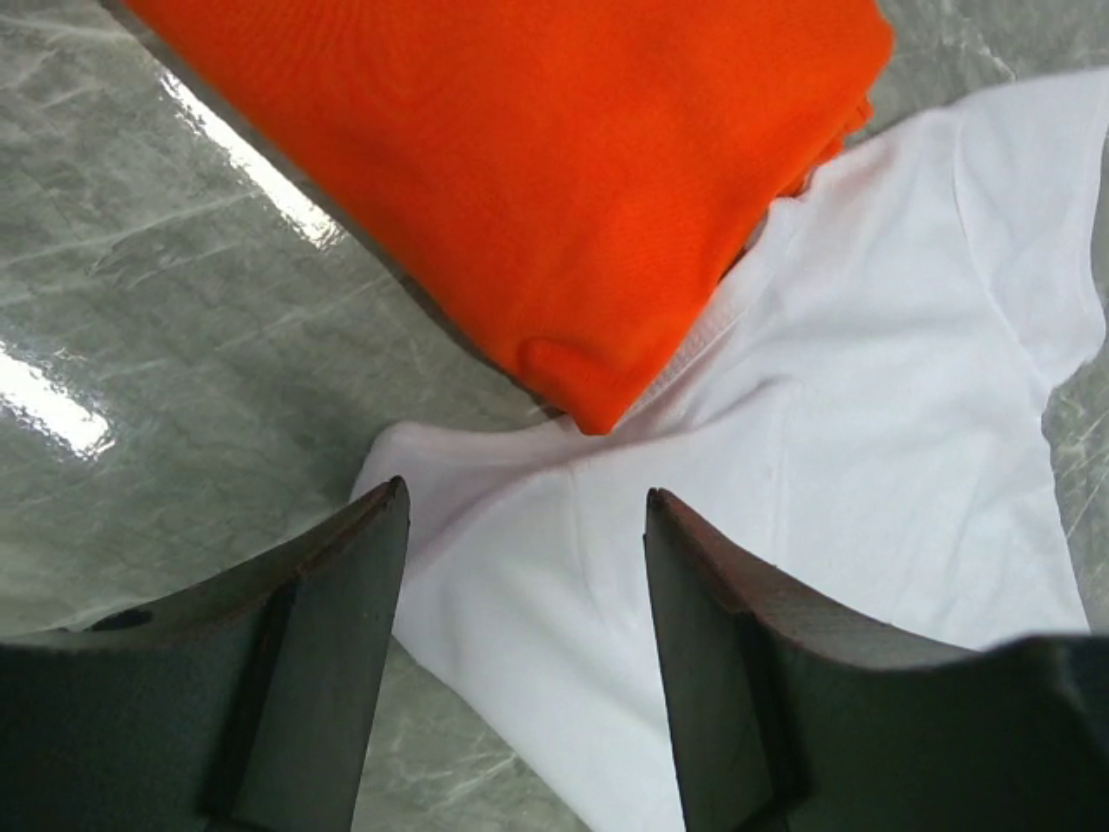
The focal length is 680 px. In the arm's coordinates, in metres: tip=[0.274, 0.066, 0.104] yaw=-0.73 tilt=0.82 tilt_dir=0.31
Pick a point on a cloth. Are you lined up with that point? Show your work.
Cloth: at (567, 163)
Where the gripper would land if lowered vertically: (405, 423)
Offset right in the image ≈ 0.041 m
Offset up in the image ≈ 0.083 m
Image right, in the arm's axes = (cos(yaw), sin(yaw)) = (cos(-0.73), sin(-0.73)) = (0.745, -0.667)
Image up, in the arm's axes = (-sin(yaw), cos(yaw)) = (0.667, 0.745)
Move = offset right * image right + offset up * image up = 0.041 * (0.745, -0.667) + 0.083 * (0.667, 0.745) = (0.086, 0.034) m
Target = tip + move = (0.274, 0.066) + (0.086, 0.034) = (0.360, 0.100) m
Distance to move = sqrt(0.086^2 + 0.034^2) = 0.092 m
Lined up (within 0.02 m)? 0.092 >= 0.02, so no
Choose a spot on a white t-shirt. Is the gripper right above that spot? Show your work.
White t-shirt: at (844, 411)
Where the gripper would land if lowered vertically: (405, 423)
Offset right in the image ≈ 0.215 m
Offset up in the image ≈ -0.013 m
Image right, in the arm's axes = (cos(yaw), sin(yaw)) = (cos(-0.73), sin(-0.73)) = (0.745, -0.667)
Image up, in the arm's axes = (-sin(yaw), cos(yaw)) = (0.667, 0.745)
Move = offset right * image right + offset up * image up = 0.215 * (0.745, -0.667) + (-0.013) * (0.667, 0.745) = (0.152, -0.153) m
Target = tip + move = (0.274, 0.066) + (0.152, -0.153) = (0.426, -0.087) m
Distance to move = sqrt(0.152^2 + (-0.153)^2) = 0.216 m
Lined up (within 0.02 m)? 0.216 >= 0.02, so no
